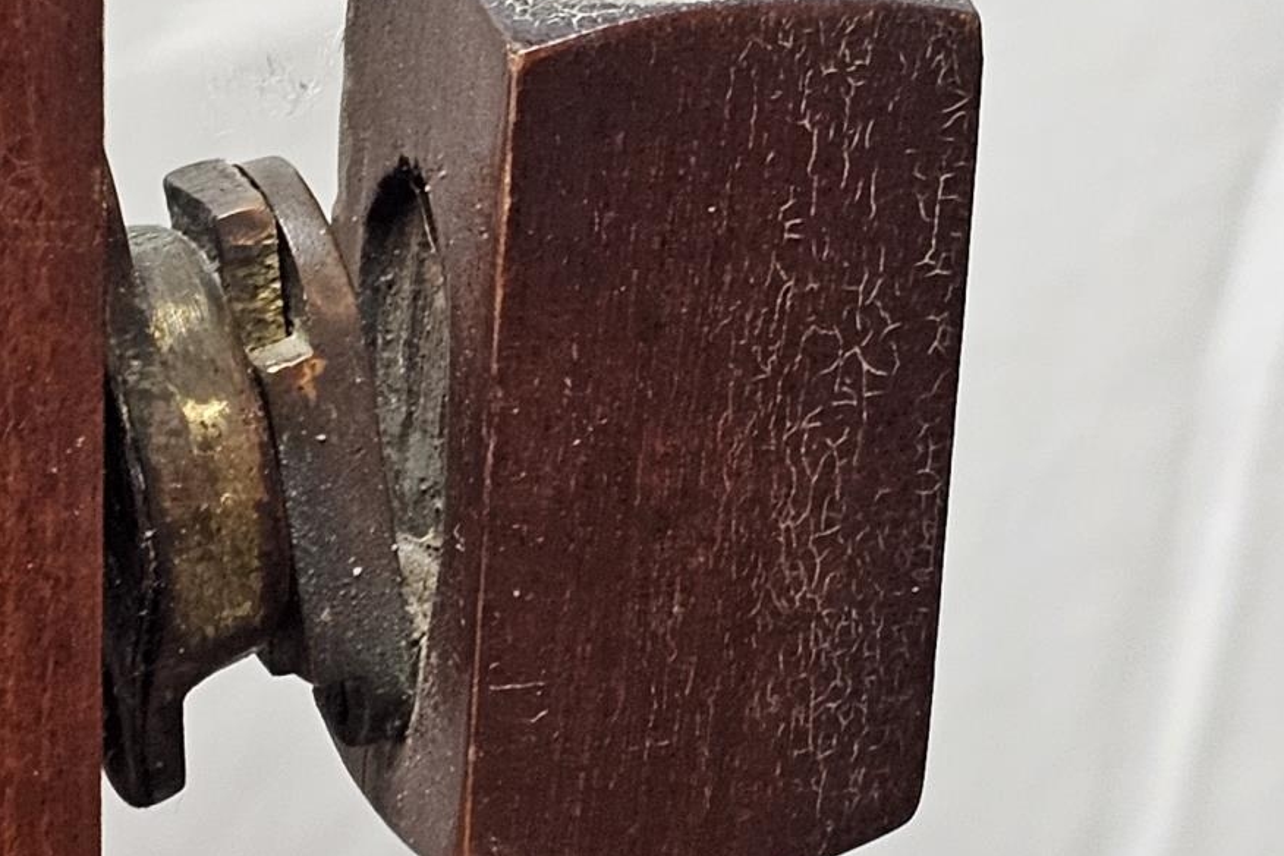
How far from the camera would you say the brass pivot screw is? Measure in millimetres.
433
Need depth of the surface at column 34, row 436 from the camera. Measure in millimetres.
393
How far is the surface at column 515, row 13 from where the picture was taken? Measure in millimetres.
423
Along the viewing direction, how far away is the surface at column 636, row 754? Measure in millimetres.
437
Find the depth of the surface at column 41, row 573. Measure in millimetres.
397
